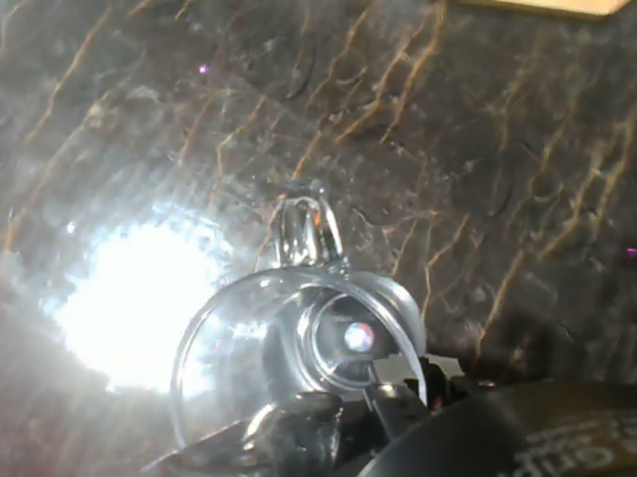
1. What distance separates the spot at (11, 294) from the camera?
33.5 centimetres
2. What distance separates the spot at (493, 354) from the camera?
37.0 centimetres
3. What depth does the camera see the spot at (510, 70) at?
39.4 centimetres
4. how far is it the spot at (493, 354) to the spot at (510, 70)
18.3 centimetres
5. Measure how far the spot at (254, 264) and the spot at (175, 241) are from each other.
4.8 centimetres
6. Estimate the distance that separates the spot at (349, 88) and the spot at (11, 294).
23.3 centimetres
